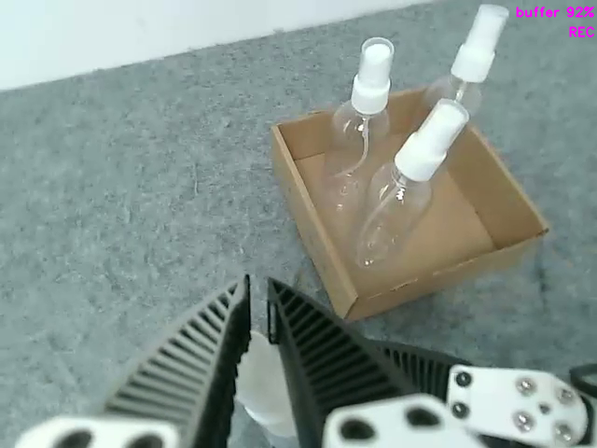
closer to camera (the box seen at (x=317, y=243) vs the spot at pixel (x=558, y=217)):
the box seen at (x=317, y=243)
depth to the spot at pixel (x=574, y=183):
15.4 inches
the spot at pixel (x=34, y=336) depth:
12.6 inches
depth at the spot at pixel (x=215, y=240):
14.1 inches
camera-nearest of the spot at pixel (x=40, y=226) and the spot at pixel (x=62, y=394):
the spot at pixel (x=62, y=394)
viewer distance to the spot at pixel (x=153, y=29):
17.5 inches
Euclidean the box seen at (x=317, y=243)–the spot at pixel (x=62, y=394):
8.4 inches
